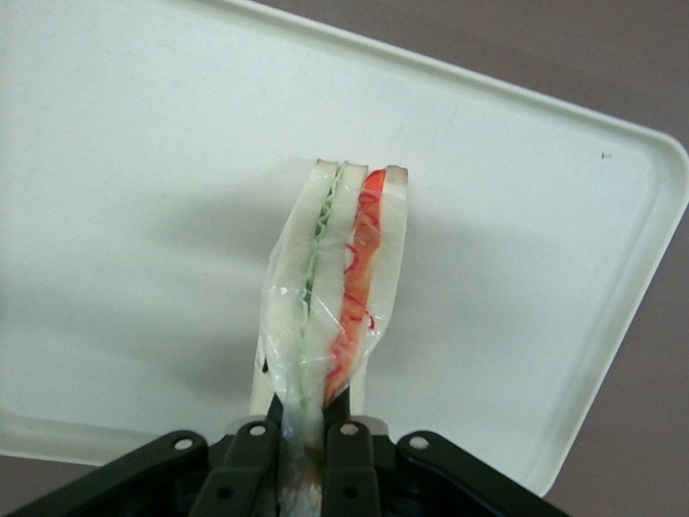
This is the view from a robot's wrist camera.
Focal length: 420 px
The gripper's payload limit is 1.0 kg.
(1) Determine whether the sandwich at (337, 292) is located at a distance greater than 0.3 meters from the camera.
Solution: No.
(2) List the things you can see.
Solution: A wrapped sandwich, a white tray, a black gripper and a brownish-grey surface are in view.
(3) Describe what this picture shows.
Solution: A black gripper is at a sandwich in clear plastic wrapping, above a white tray with rounded corners on a brownish-grey surface.
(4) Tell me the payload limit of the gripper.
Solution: The gripper's payload limit is 1.0 kg.
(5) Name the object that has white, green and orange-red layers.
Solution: It is a sandwich in clear wrapping.
